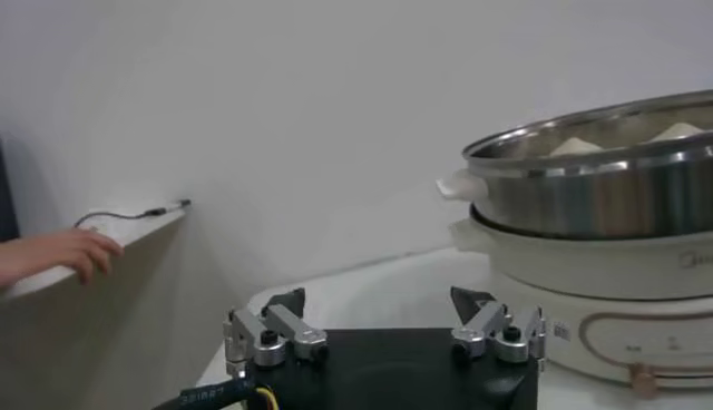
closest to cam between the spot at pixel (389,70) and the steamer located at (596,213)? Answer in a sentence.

Depth-wise, of the spot at pixel (389,70) and the steamer located at (596,213), the nearer is the steamer located at (596,213).

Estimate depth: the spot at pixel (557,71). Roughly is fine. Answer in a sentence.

The range from the camera to the spot at pixel (557,71) is 26 inches.

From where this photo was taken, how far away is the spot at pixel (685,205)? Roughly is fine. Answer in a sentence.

The spot at pixel (685,205) appears at a camera distance of 10 inches.

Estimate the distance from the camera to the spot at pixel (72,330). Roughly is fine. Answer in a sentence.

Along the camera's viewing axis, the spot at pixel (72,330) is 31 inches out.

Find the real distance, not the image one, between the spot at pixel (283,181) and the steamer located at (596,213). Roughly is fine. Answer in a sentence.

The real-world distance between the spot at pixel (283,181) and the steamer located at (596,213) is approximately 21 inches.

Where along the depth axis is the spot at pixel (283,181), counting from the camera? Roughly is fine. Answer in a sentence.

The spot at pixel (283,181) is at a depth of 28 inches.

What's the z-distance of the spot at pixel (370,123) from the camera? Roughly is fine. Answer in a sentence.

The distance between the lens and the spot at pixel (370,123) is 27 inches.

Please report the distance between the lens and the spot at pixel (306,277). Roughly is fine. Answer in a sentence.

Along the camera's viewing axis, the spot at pixel (306,277) is 30 inches out.

